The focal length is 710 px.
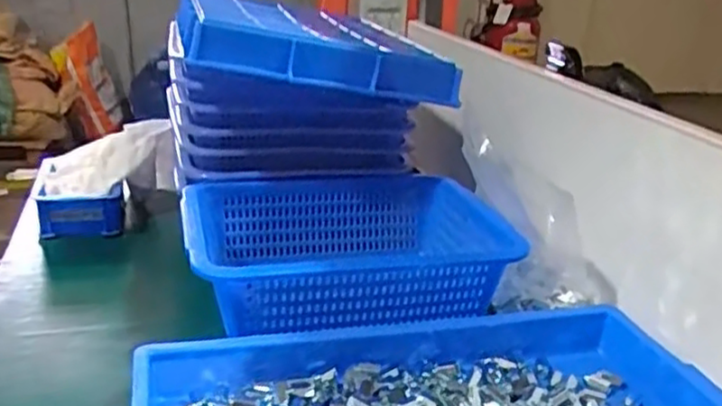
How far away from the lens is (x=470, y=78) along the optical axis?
0.716 meters

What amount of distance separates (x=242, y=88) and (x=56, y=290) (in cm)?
27.7

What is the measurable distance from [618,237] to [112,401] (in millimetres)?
462

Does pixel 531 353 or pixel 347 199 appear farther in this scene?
pixel 347 199

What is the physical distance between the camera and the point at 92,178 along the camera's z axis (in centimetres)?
88.5

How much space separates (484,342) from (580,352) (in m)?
0.093

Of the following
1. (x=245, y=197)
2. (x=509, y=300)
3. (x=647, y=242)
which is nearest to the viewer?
(x=647, y=242)

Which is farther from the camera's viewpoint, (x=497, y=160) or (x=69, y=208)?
(x=69, y=208)

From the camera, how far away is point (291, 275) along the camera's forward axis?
22.83 inches

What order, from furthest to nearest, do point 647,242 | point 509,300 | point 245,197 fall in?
point 245,197, point 509,300, point 647,242

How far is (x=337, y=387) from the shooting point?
1.843 feet

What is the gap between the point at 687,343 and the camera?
1.848ft

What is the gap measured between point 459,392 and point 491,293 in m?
0.126

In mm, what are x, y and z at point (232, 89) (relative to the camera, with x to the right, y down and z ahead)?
(-129, -114, 711)

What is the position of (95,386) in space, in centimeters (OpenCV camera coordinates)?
(-21.4, 14.8, 56.9)

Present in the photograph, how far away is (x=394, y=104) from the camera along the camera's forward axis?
29.67 inches

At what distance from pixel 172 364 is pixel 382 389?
16.4 cm

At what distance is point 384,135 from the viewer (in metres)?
0.762

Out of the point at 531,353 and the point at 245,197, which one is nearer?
the point at 531,353

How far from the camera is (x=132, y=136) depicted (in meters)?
0.867

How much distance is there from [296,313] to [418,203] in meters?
0.250

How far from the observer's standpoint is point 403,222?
0.806 meters

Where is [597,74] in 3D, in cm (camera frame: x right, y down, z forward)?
(31.1, -17.0, 93.2)
